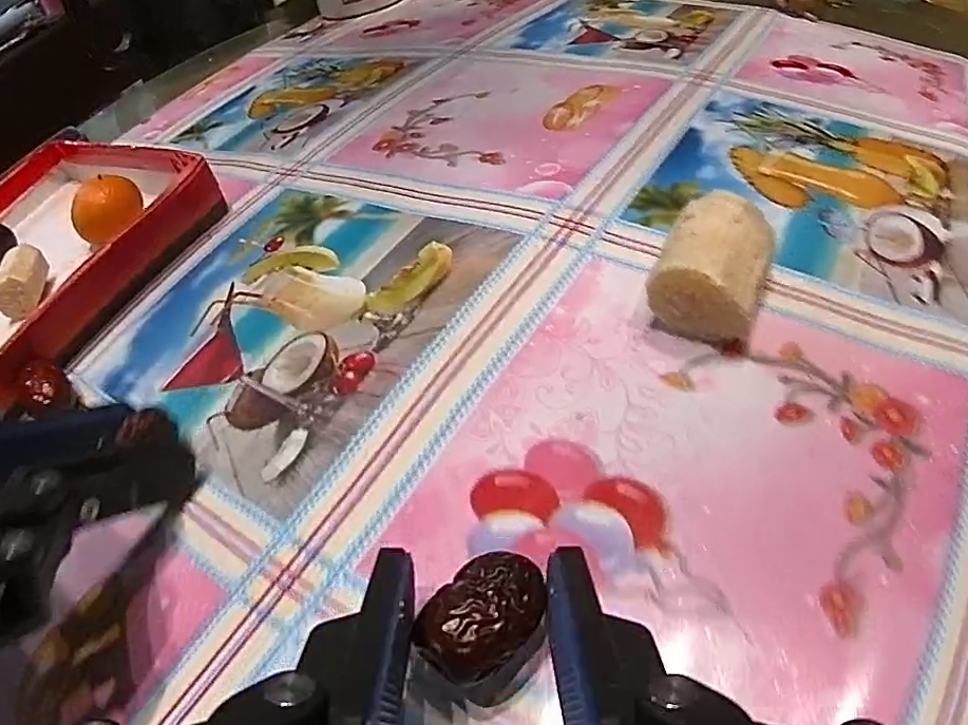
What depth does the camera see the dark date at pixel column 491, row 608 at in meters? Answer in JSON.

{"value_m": 0.112}

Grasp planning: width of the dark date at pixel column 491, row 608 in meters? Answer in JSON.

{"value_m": 0.017}

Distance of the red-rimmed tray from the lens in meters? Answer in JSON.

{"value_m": 0.219}

